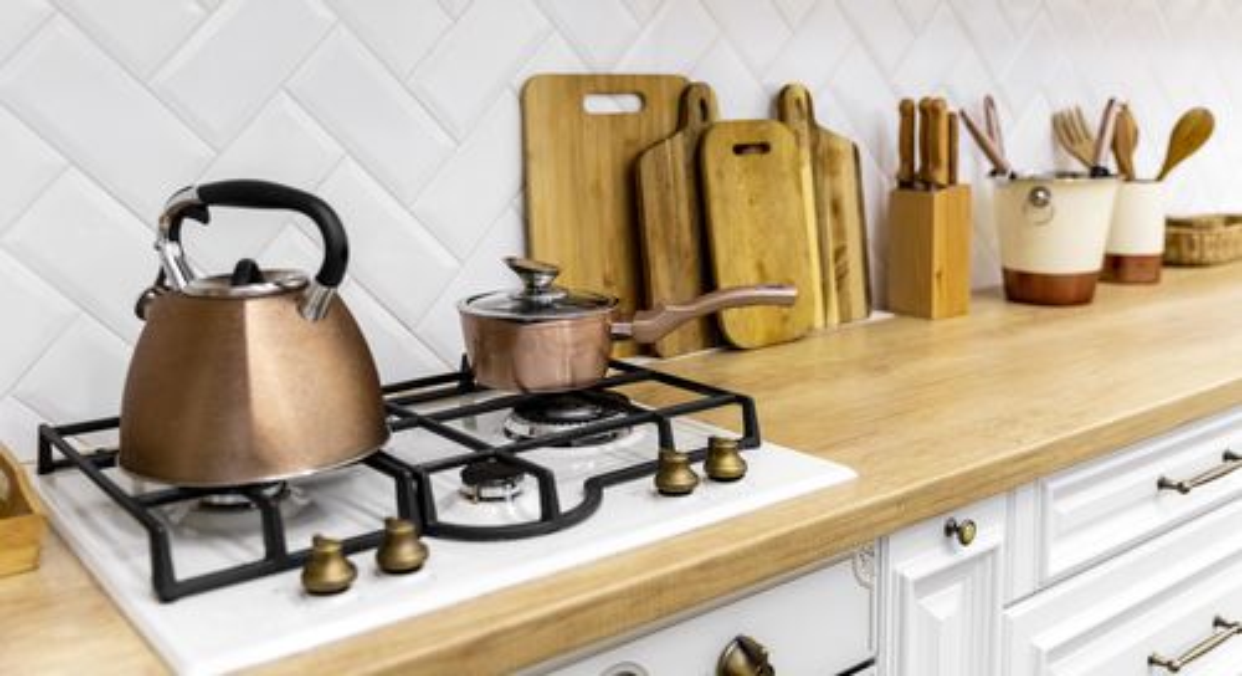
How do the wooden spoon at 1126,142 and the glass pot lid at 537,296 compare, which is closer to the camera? glass pot lid
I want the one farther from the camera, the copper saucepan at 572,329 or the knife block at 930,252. knife block
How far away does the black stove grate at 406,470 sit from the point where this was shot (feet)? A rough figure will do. 5
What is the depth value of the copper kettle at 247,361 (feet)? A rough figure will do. 5
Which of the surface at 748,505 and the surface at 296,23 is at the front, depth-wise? surface at 748,505
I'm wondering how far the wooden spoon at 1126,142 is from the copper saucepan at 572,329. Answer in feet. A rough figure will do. 5
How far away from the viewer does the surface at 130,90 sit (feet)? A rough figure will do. 6
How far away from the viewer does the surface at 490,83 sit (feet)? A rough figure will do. 7
